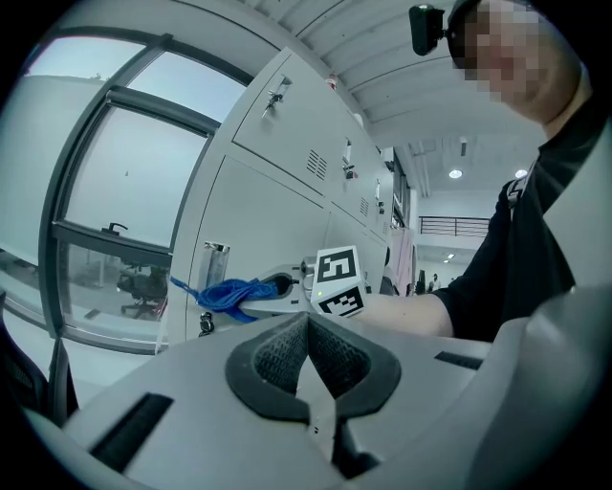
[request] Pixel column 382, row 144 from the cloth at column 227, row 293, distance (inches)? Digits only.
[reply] 79
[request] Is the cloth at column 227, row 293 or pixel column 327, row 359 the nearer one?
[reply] pixel column 327, row 359
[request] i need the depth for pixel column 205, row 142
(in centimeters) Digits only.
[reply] 69
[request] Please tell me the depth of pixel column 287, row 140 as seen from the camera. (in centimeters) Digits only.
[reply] 28
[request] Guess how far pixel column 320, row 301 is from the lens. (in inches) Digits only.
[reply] 6
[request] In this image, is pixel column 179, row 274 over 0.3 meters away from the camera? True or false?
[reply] False
